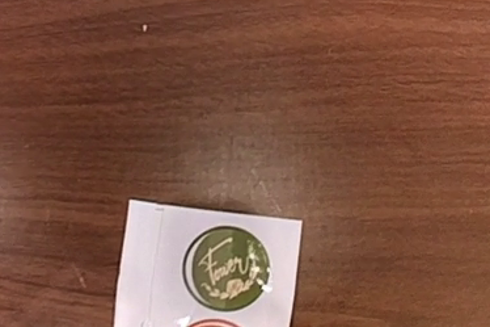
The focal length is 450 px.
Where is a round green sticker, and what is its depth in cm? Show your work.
Location: (227, 261)
Opposite edges: (184, 268), (269, 268)
Span in pixels = 269 − 184 = 85 px
Actual span ≈ 3.2 cm
Distance = focal length × actual span / span in pixels = 450 × 3.2 / 85 = 16.9 cm
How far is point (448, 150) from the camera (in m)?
0.169
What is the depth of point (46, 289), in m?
0.164
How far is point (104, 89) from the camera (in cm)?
18.3
